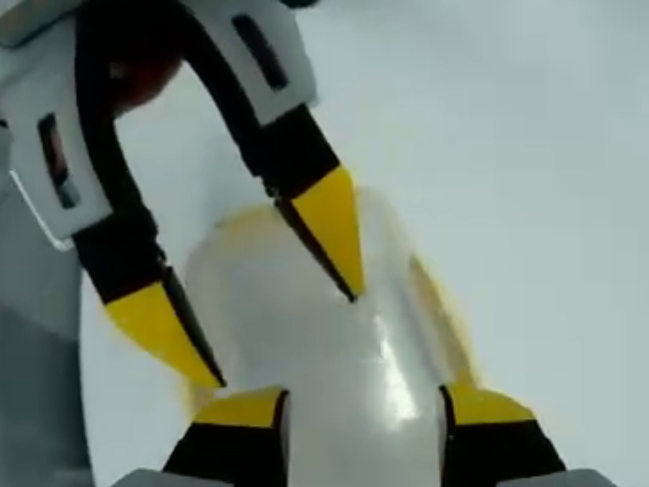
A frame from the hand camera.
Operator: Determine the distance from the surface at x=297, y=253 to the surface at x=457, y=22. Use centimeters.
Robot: About 34.3 cm.
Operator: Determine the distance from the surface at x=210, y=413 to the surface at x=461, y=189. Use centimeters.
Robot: About 22.8 cm.
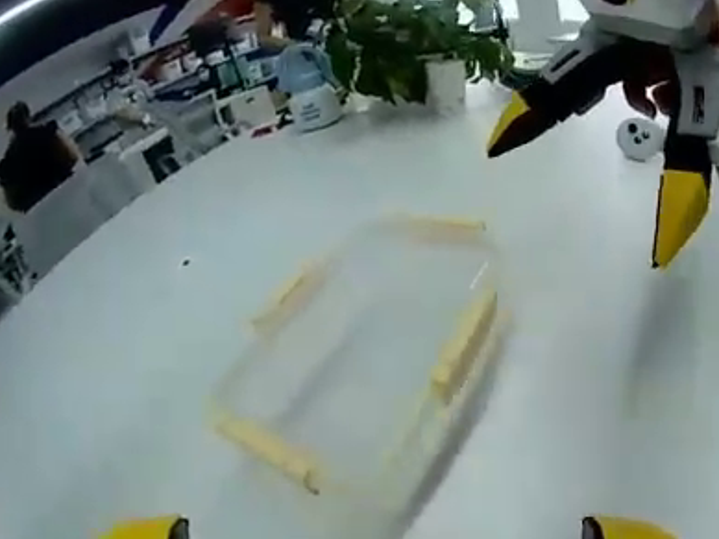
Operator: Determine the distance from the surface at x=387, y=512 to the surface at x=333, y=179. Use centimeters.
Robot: About 47.0 cm.
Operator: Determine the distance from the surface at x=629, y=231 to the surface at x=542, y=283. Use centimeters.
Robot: About 12.9 cm.
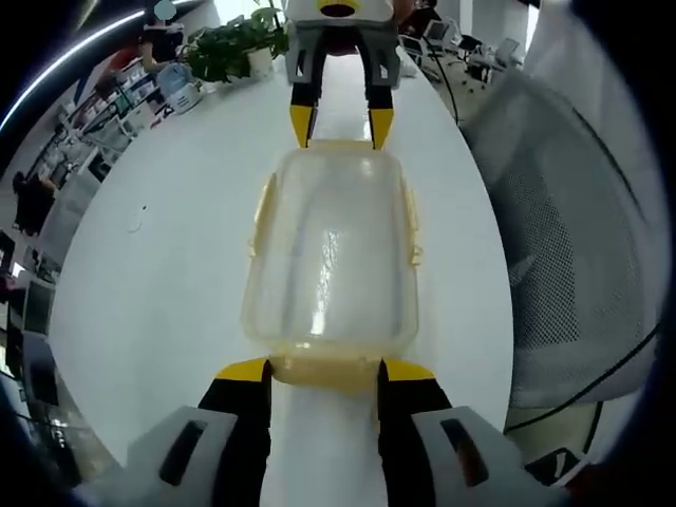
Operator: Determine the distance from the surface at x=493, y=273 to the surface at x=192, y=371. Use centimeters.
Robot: About 34.0 cm.
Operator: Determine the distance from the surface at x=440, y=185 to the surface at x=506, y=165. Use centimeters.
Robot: About 12.8 cm.
